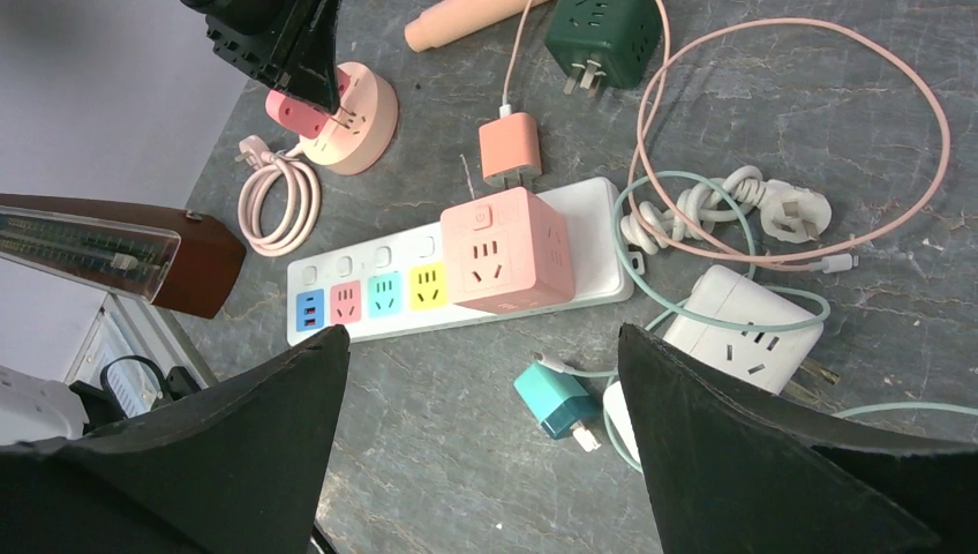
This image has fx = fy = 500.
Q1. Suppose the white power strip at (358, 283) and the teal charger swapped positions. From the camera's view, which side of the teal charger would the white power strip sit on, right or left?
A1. right

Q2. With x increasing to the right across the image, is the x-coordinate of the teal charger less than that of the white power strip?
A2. no

